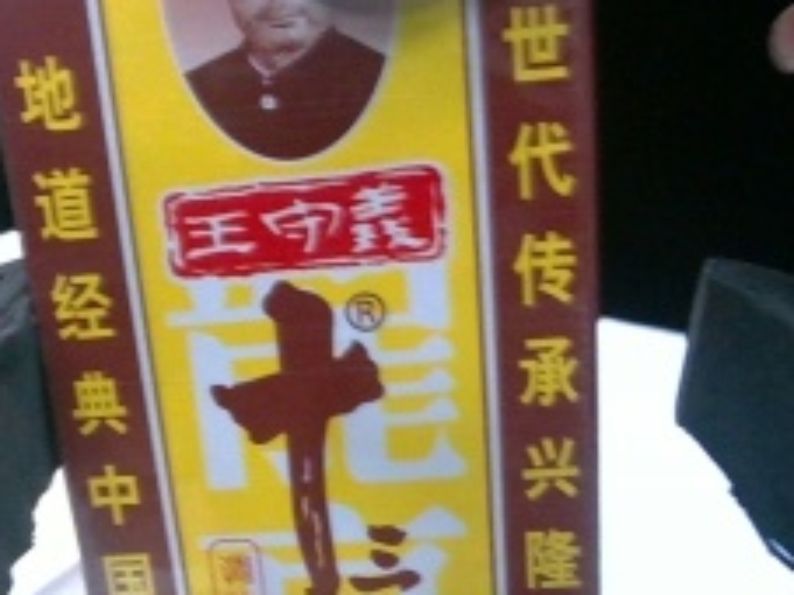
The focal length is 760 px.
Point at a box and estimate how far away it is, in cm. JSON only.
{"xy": [302, 159], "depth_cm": 7.5}
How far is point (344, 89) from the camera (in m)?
0.073
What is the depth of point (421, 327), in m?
0.079
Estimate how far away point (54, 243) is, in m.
0.080
